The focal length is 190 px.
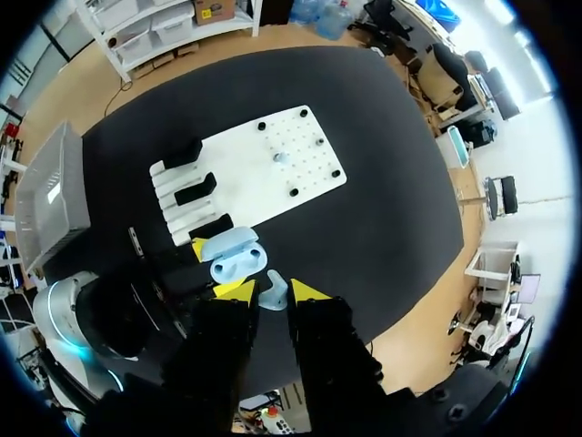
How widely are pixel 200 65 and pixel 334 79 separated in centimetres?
129.2

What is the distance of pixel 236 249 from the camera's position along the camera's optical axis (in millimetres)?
150

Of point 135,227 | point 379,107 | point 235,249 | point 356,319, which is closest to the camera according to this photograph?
point 235,249

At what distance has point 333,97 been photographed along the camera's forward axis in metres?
0.326

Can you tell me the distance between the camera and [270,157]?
0.959ft

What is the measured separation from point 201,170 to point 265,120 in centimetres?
13.3

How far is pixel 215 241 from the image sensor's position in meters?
0.141

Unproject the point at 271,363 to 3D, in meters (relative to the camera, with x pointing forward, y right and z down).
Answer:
(0.276, -0.015, 0.281)

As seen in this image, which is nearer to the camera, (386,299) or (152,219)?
(152,219)

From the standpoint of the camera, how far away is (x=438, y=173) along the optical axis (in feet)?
1.230

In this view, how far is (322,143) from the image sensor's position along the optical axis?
0.300 m

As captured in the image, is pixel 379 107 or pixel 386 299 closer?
pixel 386 299

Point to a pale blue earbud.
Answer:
(272, 292)

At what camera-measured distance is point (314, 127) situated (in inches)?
12.11

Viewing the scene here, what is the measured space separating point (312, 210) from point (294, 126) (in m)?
0.146

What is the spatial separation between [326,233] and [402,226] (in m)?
0.177

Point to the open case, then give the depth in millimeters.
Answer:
(233, 255), 151 millimeters

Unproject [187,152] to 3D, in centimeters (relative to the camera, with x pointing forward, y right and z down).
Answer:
(24.6, -13.2, -8.6)

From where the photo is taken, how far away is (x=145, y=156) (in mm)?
263
